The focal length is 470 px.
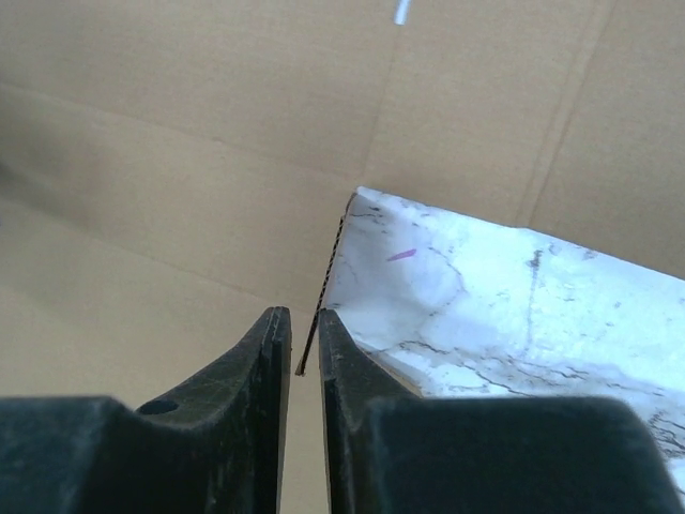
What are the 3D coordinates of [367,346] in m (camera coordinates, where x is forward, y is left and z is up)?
(0.200, -0.011, -0.038)

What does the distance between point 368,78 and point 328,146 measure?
3.0 cm

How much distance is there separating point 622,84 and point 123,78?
0.642 ft

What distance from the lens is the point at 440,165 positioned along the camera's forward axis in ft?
0.58

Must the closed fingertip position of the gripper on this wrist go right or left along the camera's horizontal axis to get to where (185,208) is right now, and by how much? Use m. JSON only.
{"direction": "left", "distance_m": 0.058}

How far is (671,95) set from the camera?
0.16m

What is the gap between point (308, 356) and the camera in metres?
0.21

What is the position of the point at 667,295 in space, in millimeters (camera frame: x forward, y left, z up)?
(171, -117, -14)

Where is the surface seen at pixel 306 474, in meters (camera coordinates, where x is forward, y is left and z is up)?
(0.218, 0.017, -0.103)

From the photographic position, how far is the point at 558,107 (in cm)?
16.6

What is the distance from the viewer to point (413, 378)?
0.20 meters

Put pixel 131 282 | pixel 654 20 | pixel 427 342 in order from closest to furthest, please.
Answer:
pixel 654 20, pixel 427 342, pixel 131 282

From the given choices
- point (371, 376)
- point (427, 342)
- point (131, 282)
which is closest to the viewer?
point (371, 376)

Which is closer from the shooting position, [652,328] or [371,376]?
[371,376]

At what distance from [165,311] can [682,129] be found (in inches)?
8.61

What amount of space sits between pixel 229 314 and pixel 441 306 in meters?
0.10

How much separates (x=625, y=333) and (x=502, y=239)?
0.06m

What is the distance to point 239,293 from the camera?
208 mm

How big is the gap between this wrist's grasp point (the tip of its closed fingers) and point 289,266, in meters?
0.06

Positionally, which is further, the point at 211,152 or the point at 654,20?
the point at 211,152

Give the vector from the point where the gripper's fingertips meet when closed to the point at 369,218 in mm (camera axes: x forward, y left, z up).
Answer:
(40, -23, 35)

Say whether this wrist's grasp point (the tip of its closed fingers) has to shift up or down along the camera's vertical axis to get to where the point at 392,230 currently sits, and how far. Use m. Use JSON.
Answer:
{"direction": "up", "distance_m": 0.030}

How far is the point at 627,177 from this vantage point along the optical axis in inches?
6.53

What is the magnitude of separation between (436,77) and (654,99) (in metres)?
0.07

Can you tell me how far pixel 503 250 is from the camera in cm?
18.0

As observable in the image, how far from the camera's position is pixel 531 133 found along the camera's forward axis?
16.9 centimetres

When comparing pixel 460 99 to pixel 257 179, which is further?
pixel 257 179
